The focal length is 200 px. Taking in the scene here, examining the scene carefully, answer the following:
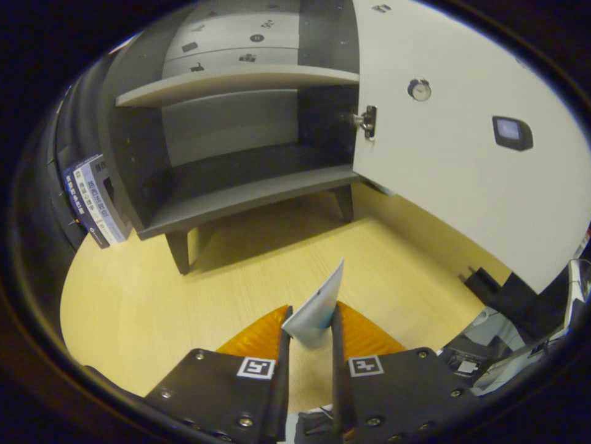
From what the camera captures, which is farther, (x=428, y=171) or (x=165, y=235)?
(x=165, y=235)

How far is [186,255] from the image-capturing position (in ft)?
1.085

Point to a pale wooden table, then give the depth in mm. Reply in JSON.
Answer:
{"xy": [150, 295], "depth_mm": 279}

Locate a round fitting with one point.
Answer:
[419,90]

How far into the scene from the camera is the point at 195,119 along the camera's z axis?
0.400 m

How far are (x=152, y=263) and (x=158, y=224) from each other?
0.188m

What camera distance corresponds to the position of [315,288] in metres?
0.303

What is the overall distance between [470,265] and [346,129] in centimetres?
41.2

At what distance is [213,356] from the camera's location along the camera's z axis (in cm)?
6.7

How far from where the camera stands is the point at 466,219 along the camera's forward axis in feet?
0.544

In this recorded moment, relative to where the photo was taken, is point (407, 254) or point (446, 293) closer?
point (446, 293)

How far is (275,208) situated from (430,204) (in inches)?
13.95

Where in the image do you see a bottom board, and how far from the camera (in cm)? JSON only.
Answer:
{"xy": [242, 194], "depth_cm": 29.0}

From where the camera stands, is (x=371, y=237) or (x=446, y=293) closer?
(x=446, y=293)

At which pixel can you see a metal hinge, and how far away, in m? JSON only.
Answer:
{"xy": [365, 119], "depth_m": 0.251}

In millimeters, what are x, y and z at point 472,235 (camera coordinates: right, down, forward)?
(199, 16, 163)

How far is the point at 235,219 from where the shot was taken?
461mm

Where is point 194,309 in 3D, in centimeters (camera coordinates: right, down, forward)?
(-16.6, 15.7, 26.7)

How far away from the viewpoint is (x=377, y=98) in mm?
219

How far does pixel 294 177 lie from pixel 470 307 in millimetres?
416

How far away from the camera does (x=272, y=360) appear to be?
69 mm

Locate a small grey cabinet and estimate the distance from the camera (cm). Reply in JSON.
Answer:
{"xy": [223, 154], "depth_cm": 49.4}
